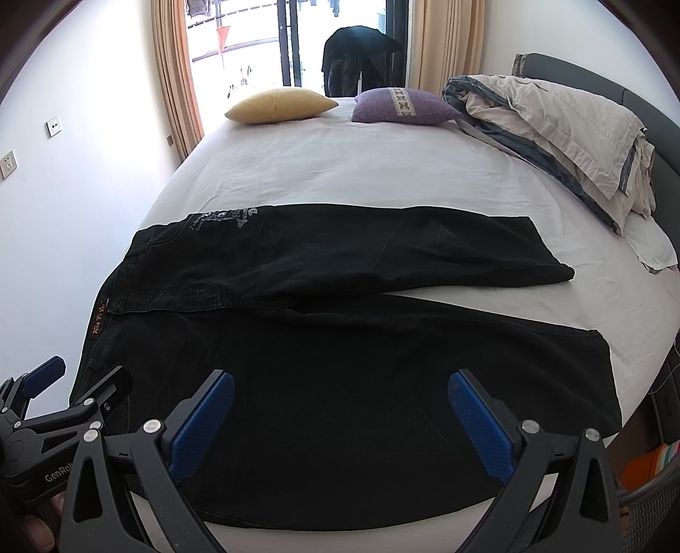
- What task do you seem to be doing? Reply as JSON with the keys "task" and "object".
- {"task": "folding or laying out clothing", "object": "black trousers"}
- camera to the point at <328, 234> longer than camera to the point at <385, 334>? True or false?
- True
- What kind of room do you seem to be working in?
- A bedroom
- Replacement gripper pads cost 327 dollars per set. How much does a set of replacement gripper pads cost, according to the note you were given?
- 327 dollars
- How far do you reckon the yellow pillow seen at <281, 106> is from the purple pillow seen at <404, 106>? Reply in plain English.
- Roughly 43.9 cm in a straight line.
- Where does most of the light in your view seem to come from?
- The bright window or glass door at the back
